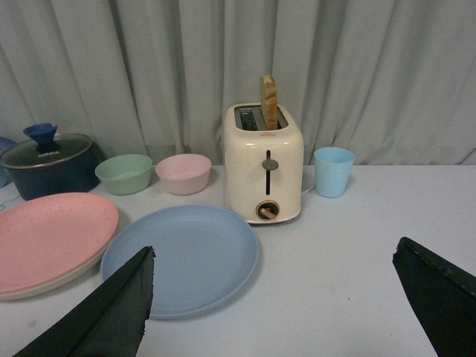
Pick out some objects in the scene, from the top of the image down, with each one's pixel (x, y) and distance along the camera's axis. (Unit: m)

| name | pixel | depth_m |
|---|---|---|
| gray curtain | [385, 82] | 0.582 |
| bread slice | [268, 85] | 0.489 |
| dark blue pot | [69, 163] | 0.579 |
| blue cup | [332, 165] | 0.553 |
| cream toaster | [264, 166] | 0.435 |
| pink bowl | [181, 174] | 0.674 |
| green bowl | [129, 174] | 0.679 |
| blue cup | [4, 178] | 0.663 |
| pink plate | [47, 242] | 0.489 |
| blue plate | [204, 254] | 0.458 |

